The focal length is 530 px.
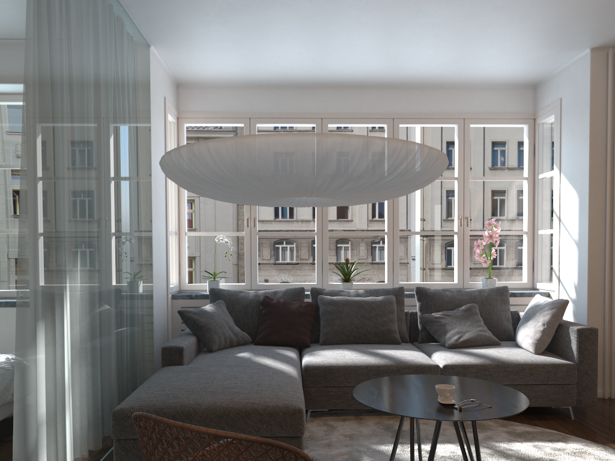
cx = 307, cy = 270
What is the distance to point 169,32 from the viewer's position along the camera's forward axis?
3.86 metres

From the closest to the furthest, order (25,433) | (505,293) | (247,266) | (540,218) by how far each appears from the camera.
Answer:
(25,433) < (505,293) < (247,266) < (540,218)

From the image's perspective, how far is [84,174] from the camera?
2800mm

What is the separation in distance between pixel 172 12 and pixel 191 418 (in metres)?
2.64

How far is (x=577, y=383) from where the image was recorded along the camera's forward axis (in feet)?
12.2

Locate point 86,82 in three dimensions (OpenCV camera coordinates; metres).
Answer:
(-1.18, -1.00, 2.83)

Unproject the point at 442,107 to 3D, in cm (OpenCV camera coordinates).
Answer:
(131, -157, 514)

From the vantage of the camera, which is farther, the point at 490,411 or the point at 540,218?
the point at 540,218

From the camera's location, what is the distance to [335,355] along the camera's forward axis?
386 cm

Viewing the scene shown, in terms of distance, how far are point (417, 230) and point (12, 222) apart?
88.7 ft

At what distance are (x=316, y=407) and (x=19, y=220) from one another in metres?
2.26

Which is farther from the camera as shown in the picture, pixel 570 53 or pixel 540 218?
pixel 540 218

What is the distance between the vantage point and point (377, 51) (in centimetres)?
424

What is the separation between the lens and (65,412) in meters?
2.56

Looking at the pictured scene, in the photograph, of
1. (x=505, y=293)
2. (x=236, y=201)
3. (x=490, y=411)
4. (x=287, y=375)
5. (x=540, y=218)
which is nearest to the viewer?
(x=490, y=411)

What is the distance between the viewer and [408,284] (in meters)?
5.18

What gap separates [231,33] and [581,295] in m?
3.44

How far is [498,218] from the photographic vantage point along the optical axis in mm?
51808

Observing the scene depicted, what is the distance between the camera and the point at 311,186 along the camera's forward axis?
2.33 metres

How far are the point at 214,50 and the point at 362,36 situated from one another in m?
1.18

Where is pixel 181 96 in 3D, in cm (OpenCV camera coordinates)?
(-121, -166, 506)

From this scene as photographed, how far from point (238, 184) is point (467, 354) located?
2.34 metres
